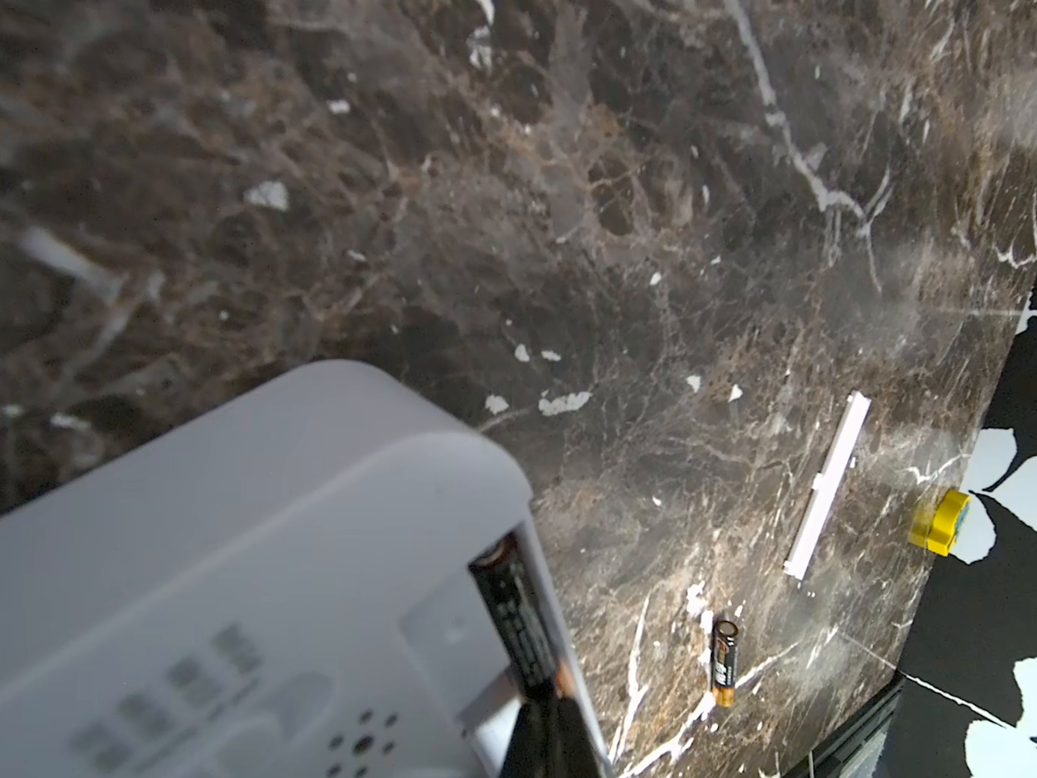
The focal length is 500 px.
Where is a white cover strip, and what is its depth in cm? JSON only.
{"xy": [829, 487], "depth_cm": 26.9}
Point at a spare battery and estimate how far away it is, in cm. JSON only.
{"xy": [725, 663], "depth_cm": 23.1}
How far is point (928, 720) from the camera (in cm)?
57.4
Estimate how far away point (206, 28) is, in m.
0.073
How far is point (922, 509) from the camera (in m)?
0.426
